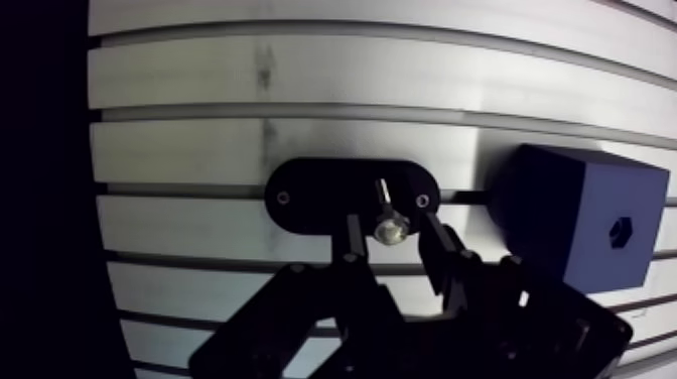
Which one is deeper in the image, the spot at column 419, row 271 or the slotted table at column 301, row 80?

the spot at column 419, row 271

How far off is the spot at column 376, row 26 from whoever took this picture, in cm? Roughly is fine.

21 centimetres

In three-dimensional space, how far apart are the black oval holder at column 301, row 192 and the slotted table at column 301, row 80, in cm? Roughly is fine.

6 centimetres

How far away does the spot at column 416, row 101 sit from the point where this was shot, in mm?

220 millimetres

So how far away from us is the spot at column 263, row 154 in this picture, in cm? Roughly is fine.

23 centimetres

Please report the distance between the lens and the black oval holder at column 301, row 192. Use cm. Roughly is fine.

22 centimetres

